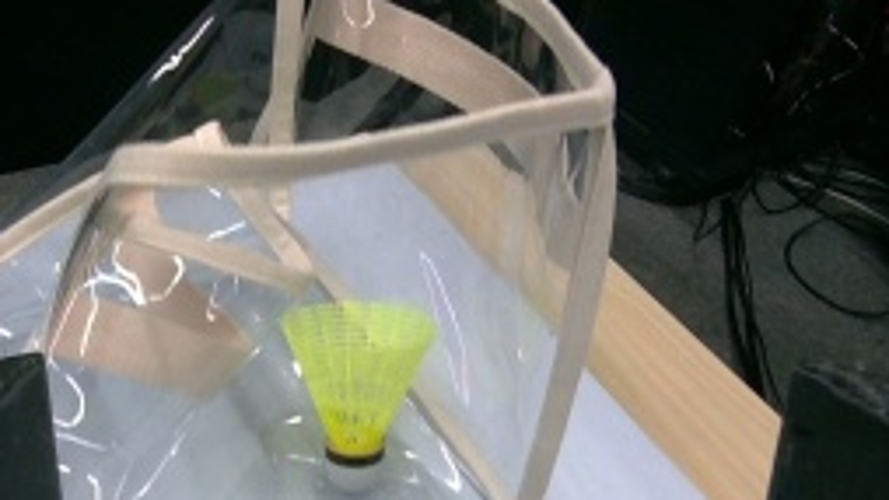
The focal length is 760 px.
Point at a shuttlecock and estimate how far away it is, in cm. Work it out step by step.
Pixel: (358, 340)
Opposite edges: (309, 394), (422, 356)
Span in the image = sqrt((422 - 309)^2 + (394 - 356)^2) = 119 px
True span: about 5.0 cm
Depth = focal length * true span / span in the image = 760 * 5.0 / 119 = 31.9 cm
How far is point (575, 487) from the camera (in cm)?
36.0
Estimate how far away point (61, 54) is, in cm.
115.2
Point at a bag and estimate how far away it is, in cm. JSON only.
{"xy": [295, 274], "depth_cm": 31.0}
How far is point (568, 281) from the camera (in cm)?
24.2
